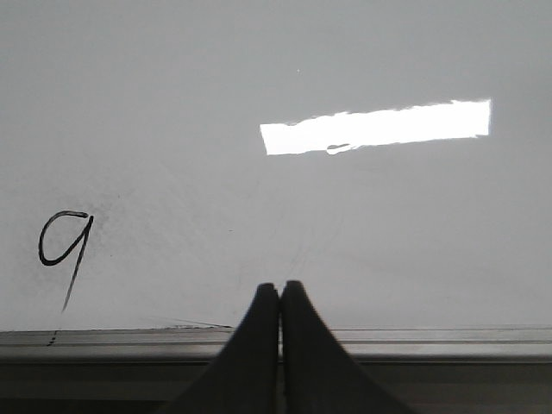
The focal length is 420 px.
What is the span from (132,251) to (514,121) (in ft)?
0.964

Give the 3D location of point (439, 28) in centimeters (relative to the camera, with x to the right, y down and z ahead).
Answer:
(12.4, -13.1, 33.0)

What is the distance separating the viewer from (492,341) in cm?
25.6

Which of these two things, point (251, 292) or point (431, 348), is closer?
point (431, 348)

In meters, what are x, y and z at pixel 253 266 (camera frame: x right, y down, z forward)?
(-0.019, 0.049, 0.303)

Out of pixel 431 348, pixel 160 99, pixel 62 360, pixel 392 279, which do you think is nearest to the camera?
pixel 431 348

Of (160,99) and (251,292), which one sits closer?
(251,292)

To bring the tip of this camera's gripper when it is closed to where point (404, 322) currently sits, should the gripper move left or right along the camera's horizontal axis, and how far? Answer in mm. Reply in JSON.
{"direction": "right", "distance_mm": 79}

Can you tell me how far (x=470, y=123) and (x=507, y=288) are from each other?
0.116 meters

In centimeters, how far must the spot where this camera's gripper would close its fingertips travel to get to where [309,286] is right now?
17.7

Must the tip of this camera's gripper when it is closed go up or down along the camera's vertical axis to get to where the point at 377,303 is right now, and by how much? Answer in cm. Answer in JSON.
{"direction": "down", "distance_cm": 3.7}

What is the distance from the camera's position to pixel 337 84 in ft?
1.098

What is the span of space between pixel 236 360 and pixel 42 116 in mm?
382

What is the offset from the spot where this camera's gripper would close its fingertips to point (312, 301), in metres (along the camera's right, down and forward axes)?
(0.022, 0.038, 0.170)

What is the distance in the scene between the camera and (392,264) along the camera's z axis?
11.20 inches

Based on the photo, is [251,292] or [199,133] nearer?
[251,292]

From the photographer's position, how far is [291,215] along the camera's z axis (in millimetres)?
309

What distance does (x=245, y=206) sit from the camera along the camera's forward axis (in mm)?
318

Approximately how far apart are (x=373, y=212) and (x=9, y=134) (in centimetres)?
32.8

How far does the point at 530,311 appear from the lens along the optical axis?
26.0 centimetres

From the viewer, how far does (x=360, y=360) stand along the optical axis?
26.6 centimetres

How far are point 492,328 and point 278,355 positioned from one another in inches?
8.81

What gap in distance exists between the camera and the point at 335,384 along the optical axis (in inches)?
2.68

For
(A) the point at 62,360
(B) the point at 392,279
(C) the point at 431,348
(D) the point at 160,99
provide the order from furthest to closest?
1. (D) the point at 160,99
2. (A) the point at 62,360
3. (B) the point at 392,279
4. (C) the point at 431,348

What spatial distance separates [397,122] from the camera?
31.5 centimetres

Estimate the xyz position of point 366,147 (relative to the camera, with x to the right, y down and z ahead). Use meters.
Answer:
(0.064, -0.037, 0.314)

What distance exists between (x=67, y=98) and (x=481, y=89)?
34.5 cm
